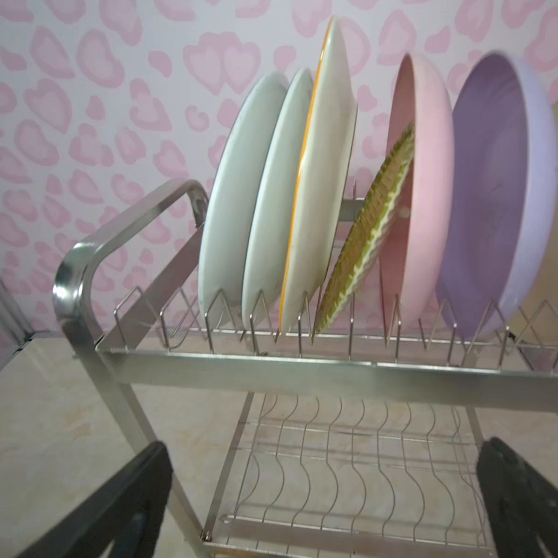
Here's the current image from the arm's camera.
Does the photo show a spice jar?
no
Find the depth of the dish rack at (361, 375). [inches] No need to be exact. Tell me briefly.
Roughly 8 in from the viewpoint.
